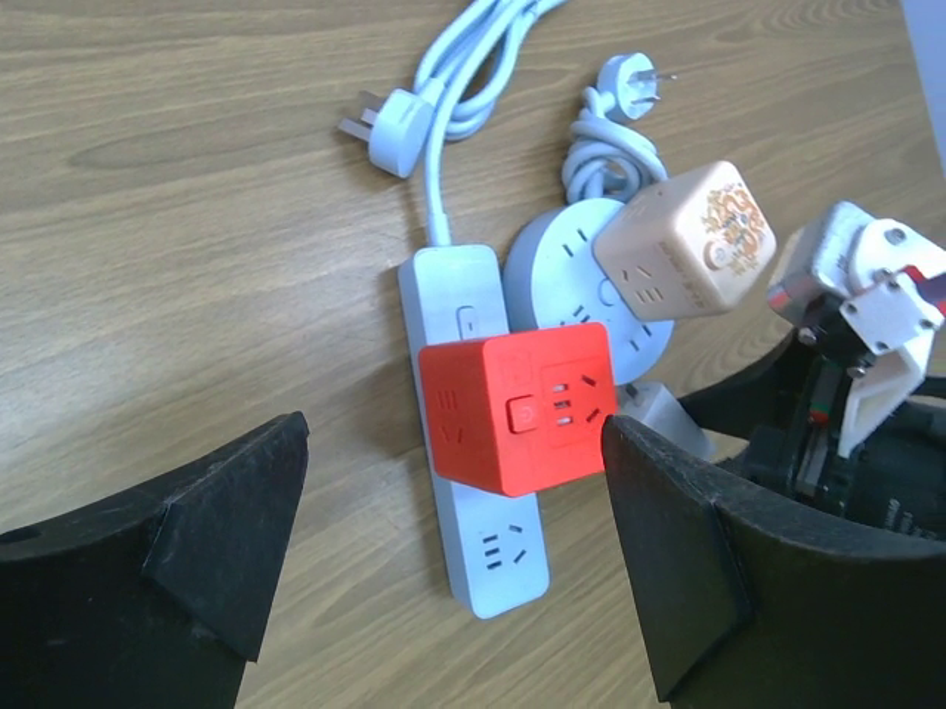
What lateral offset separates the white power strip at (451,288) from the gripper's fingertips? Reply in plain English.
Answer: For the white power strip at (451,288): 0.006 metres left.
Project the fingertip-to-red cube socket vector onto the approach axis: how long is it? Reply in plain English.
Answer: 0.037 metres more.
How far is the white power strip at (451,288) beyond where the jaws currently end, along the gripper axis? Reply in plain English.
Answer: Something like 0.113 metres.
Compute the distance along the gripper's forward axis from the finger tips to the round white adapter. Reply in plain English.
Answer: Roughly 0.130 metres ahead of the tips.
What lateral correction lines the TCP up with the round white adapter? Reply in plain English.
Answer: About 0.046 metres right, I think.
